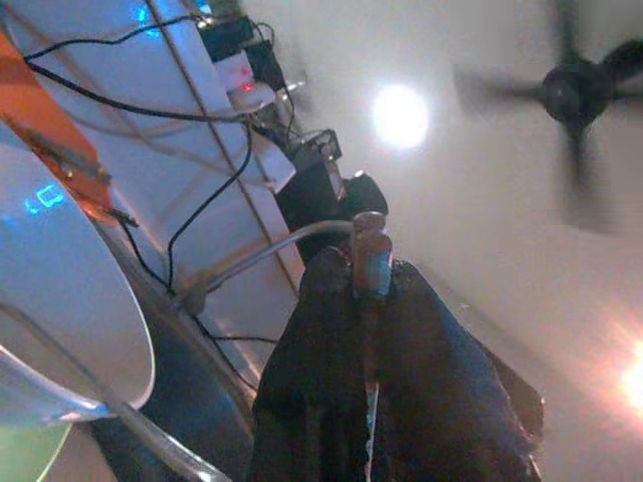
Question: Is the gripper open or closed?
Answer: Closed, or nearly so

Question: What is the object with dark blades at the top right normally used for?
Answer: Moving air to cool a room

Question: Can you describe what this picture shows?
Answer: A tilted view of a room with dark gripper jaws in front, black cables along a pale wall, a large pale curved object on the left, and bright lights and a fan overhead.

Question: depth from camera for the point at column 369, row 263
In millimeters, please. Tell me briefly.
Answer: 77 millimeters, roughly.

